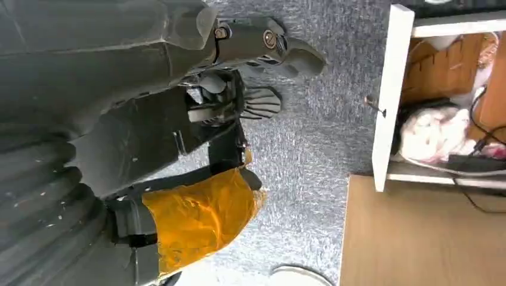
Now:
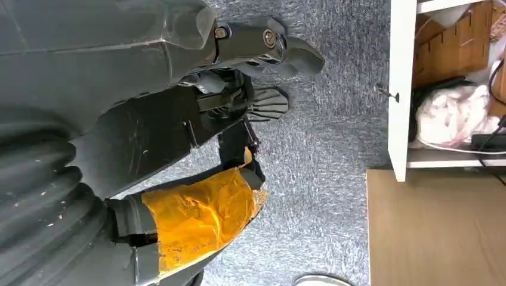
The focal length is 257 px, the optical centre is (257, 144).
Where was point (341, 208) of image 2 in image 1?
[322, 208]
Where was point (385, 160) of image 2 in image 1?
[368, 167]
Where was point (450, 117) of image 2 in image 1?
[431, 136]
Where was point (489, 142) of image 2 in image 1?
[465, 163]
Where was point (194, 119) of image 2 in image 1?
[183, 128]
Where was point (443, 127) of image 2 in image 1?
[423, 144]
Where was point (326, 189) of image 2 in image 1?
[310, 189]
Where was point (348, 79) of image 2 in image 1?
[341, 87]
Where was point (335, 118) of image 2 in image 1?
[324, 123]
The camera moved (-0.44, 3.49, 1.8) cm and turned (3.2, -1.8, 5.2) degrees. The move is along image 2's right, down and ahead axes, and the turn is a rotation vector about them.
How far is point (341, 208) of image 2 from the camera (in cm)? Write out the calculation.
Same point in image 1: (322, 208)
Lens distortion: small
Without the rotation = (322, 208) rotated by (-3.2, 1.8, -5.2) degrees = (338, 217)
Parallax in y = 217 - 208 = 9 px, too small to triangulate
Depth ≈ 88.2 cm
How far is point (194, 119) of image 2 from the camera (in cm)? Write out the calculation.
Same point in image 1: (183, 128)
Lens distortion: small
Without the rotation = (183, 128) rotated by (-3.2, 1.8, -5.2) degrees = (191, 149)
Parallax in y = 149 - 119 = 30 px
Pixels from centre = 149 - 144 = 5 px
Depth = (focal length × move down - pixels from centre × move ahead) / parallax = (257 × 3.49 - 5 × 1.8) / 30 = (896.93 - 9) / 30 = 887.93 / 30 = 29.6 cm
